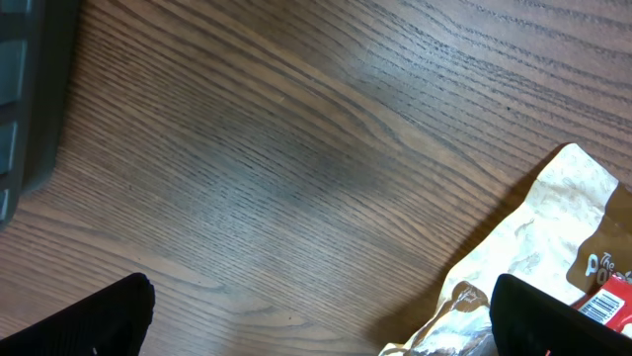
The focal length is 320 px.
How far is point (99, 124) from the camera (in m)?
0.188
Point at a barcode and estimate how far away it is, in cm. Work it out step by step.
Location: (604, 305)
Opposite edges: (593, 297), (612, 316)
Span in the image = √((612 − 593)² + (316 − 297)²) = 27 px
True span ≈ 1.6 cm
Distance from the camera = focal length × true span ÷ span in the image = 320 × 1.6 ÷ 27 = 19.0 cm
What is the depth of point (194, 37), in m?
0.166
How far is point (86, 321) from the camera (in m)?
0.067
